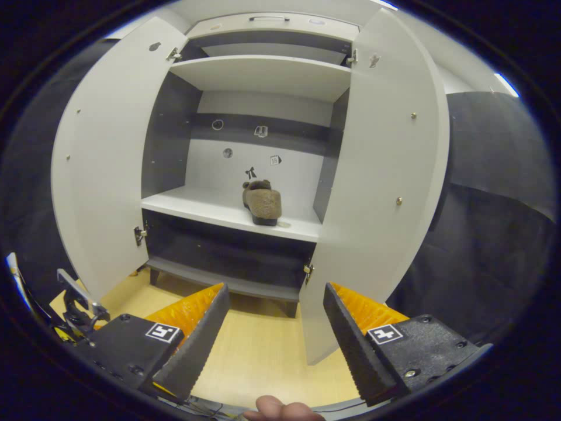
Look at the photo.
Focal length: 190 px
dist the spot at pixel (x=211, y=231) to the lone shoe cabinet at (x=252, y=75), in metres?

Somewhere around 0.624 m.

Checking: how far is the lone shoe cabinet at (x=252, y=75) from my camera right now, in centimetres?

It's roughly 40.3 cm from the lens.

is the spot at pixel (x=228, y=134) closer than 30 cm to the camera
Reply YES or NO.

NO

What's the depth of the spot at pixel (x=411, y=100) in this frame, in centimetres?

I'd estimate 12.2 cm.

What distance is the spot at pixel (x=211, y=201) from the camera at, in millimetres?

Approximately 518 mm.

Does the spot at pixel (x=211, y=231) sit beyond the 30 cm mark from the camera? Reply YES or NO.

YES

